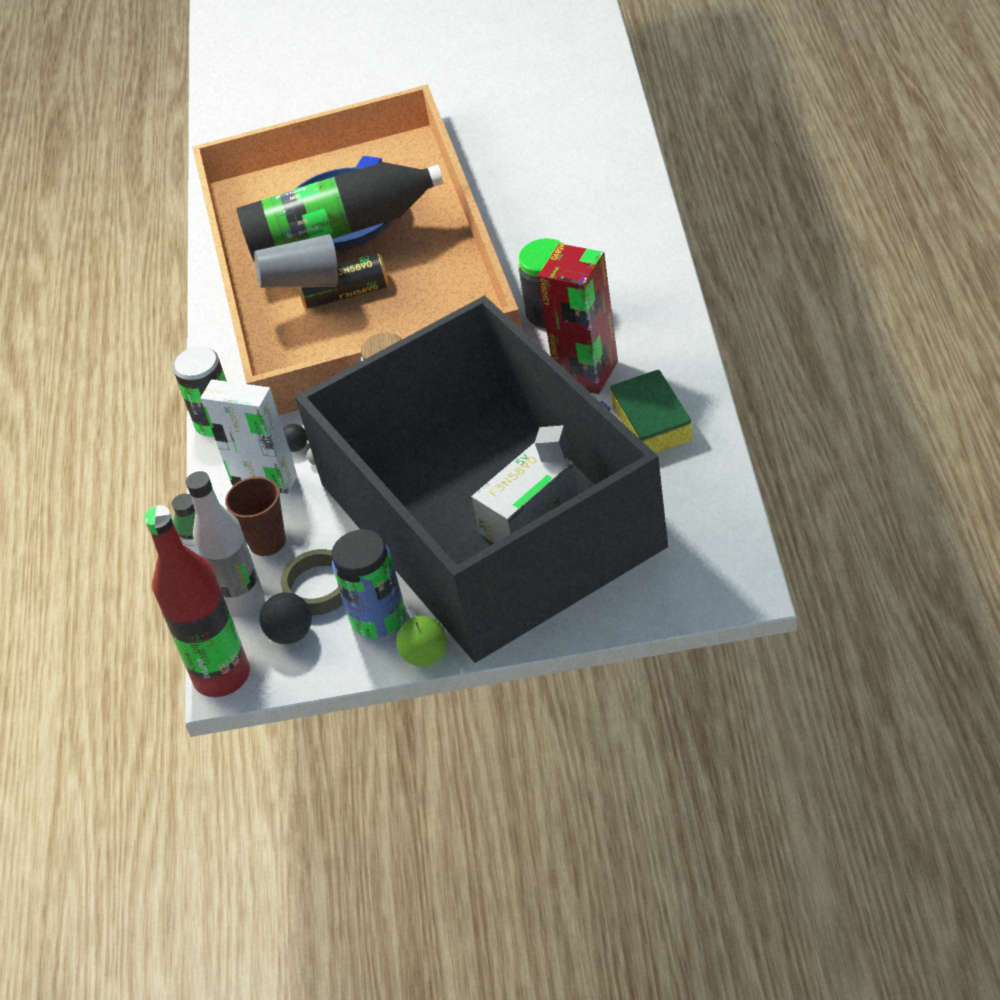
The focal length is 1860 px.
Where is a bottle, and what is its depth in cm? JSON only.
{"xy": [335, 205], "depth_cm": 278.8}
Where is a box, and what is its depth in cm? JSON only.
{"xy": [522, 494], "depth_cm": 240.1}
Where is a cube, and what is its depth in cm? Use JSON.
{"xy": [552, 444], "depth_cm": 240.5}
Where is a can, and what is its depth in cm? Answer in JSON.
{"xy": [349, 282], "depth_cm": 279.4}
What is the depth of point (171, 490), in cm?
359.4
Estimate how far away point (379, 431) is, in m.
2.56
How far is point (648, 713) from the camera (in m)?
3.08
